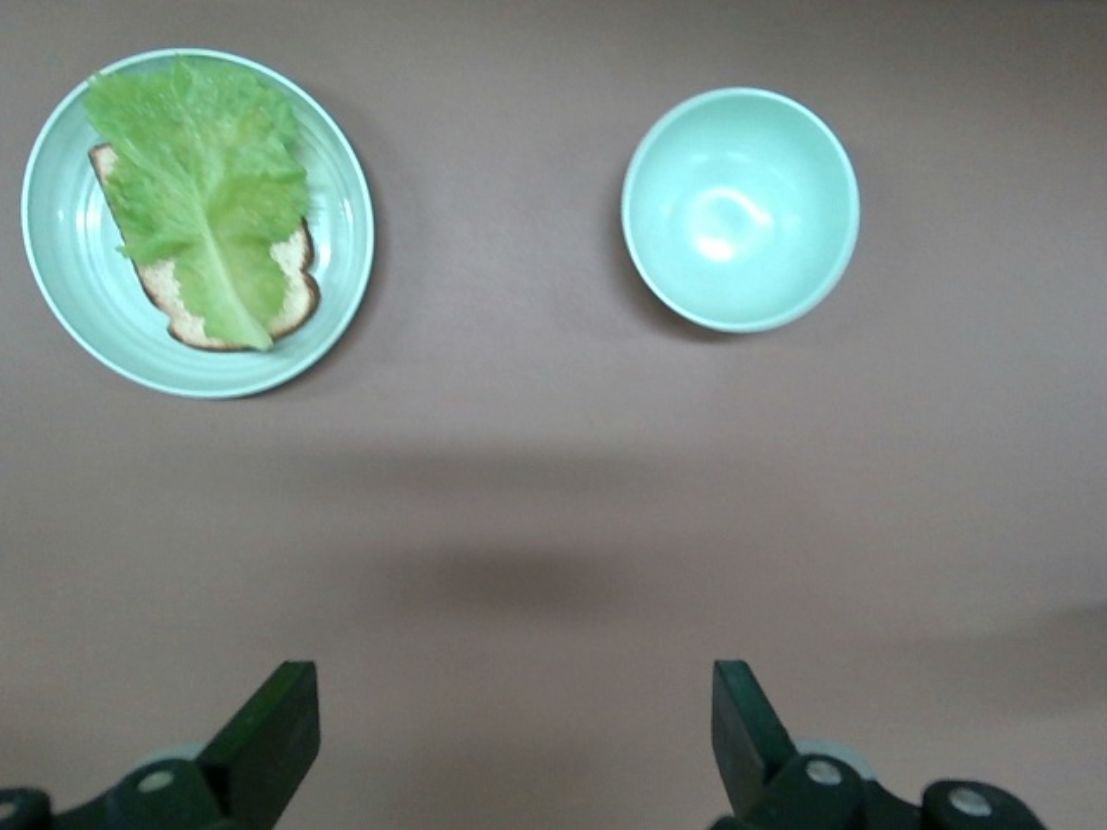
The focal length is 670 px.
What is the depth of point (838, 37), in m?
0.421
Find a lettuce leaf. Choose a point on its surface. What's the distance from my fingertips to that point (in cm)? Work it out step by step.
Where the fingertips would meet: pixel (516, 675), depth ≈ 16.4 cm
Lettuce leaf: pixel (208, 184), depth ≈ 37.6 cm
Forward = object depth - fingertip depth = 37.6 - 16.4 = 21.2 cm
Right of the fingertips ≈ -18.8 cm
Down from the fingertips ≈ -19.7 cm
Distance = √(forward² + right² + down²) = √(21.2² + (-18.8)² + (-19.7)²) = 34.5 cm
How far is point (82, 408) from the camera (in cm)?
41.9
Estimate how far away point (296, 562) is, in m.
0.438
